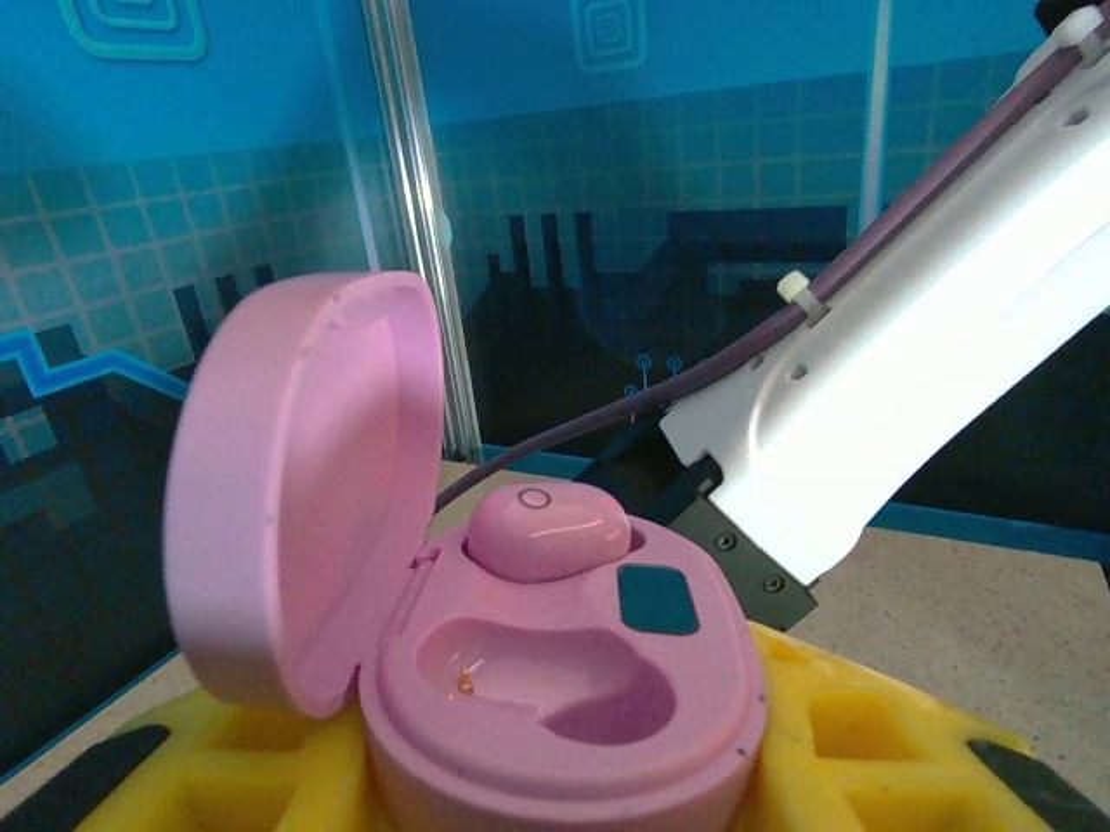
Using only one horizontal arrow key, which one, left or right, walks a crosshair from the lid onto the seated earbud seen at 538,533?
Answer: Right
Is pulling the seated earbud seen at 538,533 to the right in the photo a way to move it away from the lid?
Answer: Yes
